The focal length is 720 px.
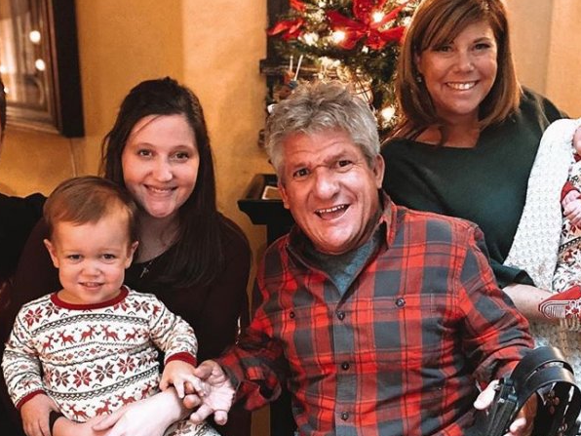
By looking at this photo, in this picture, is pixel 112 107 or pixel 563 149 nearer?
pixel 563 149

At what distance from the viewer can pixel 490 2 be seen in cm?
163

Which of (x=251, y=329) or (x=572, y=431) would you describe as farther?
(x=251, y=329)

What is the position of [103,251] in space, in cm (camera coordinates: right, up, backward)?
(-38, -7, -145)

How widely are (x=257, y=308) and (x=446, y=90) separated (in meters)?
0.64

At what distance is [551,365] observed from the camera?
46.0 inches

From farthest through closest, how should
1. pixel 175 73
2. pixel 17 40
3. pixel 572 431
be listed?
pixel 17 40 > pixel 175 73 > pixel 572 431

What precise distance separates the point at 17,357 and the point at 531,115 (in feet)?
4.25

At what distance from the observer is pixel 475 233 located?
1.51 m

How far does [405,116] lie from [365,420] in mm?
727

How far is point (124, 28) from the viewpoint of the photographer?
7.82 ft

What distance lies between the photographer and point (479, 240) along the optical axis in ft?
4.96

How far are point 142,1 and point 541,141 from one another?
1320 millimetres

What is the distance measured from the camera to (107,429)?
138cm

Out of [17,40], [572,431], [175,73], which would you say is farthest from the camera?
[17,40]

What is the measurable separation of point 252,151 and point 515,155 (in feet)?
2.92

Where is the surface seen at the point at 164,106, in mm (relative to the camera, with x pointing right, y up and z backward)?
(-278, 244, -1574)

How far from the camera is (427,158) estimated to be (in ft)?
5.49

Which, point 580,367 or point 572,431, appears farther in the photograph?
point 580,367

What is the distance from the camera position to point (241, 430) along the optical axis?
1643 mm

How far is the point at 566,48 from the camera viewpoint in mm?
2317

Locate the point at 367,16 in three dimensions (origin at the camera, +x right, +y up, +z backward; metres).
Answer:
(0.18, 0.48, -1.77)

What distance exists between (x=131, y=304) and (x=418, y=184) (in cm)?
70
